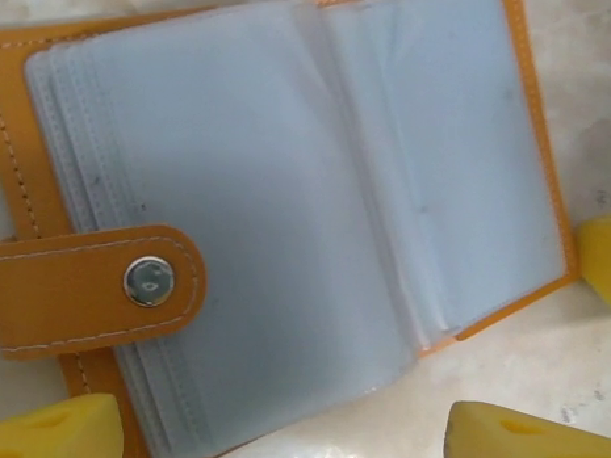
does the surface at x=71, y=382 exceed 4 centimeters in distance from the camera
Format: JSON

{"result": true}

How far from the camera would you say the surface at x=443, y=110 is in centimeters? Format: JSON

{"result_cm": 15.0}

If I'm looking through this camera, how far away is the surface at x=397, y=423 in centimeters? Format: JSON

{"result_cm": 14.5}

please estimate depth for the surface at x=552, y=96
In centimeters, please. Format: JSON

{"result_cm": 18.5}

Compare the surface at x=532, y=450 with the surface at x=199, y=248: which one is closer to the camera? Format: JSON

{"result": "surface at x=532, y=450"}

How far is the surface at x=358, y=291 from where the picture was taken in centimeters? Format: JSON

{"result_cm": 12.8}

